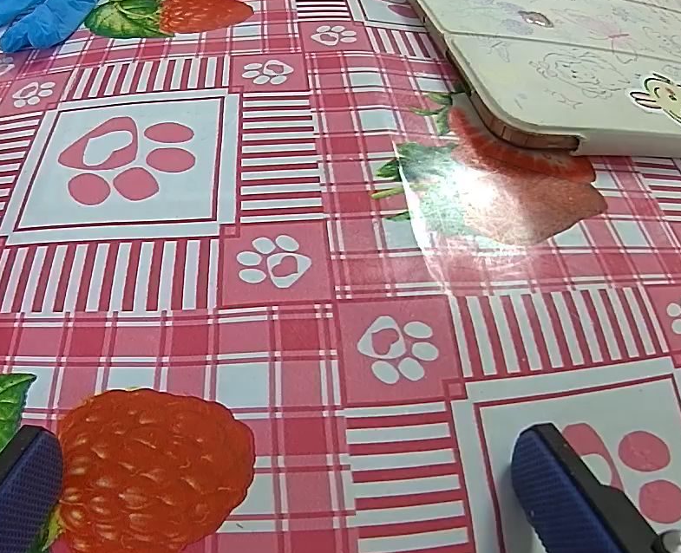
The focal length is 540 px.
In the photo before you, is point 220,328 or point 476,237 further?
point 476,237

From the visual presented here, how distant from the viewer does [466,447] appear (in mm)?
114

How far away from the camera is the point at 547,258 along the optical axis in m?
0.15

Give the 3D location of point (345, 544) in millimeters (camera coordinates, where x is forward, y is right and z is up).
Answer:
(100, 2, -55)

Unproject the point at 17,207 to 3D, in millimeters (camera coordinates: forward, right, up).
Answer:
(146, -101, 22)

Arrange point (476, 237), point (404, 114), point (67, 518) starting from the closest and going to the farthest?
point (67, 518), point (476, 237), point (404, 114)

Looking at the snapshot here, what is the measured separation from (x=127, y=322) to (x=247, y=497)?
54 mm

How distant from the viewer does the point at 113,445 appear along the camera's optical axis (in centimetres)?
10.7

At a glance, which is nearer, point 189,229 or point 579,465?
point 579,465

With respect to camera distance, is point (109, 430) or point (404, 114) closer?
point (109, 430)

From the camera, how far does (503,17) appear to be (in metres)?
0.22

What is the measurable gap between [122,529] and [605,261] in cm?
15.1

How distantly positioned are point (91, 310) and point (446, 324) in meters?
0.09

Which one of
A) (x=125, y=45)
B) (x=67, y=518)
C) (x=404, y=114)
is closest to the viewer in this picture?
(x=67, y=518)

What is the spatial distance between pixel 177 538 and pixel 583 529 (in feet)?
0.26

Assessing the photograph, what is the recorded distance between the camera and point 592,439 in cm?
11.7

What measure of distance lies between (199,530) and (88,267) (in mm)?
78

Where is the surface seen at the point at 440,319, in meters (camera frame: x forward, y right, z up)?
(0.134, 0.025, -0.011)

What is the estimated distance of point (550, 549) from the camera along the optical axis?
0.09 meters

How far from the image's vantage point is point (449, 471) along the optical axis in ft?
0.36

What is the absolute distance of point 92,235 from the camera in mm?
142

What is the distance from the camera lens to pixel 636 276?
5.88 inches

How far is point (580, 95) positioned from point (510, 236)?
8.1 centimetres
